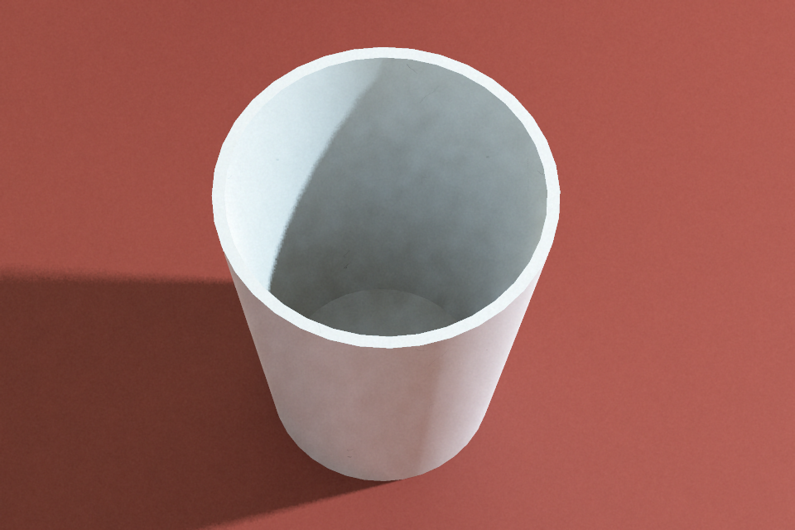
lens-to-cup at <384, 248> distance (m): 0.81
Euclidean point <90, 42>–the cup at <384, 248> (m): 0.12
3D dist point <408, 331> to point <291, 142> (m): 0.08
distance point <536, 40> to point <457, 204> (m): 0.10
distance from camera to point <411, 335> (m): 0.71
point <416, 151> depth (m): 0.78
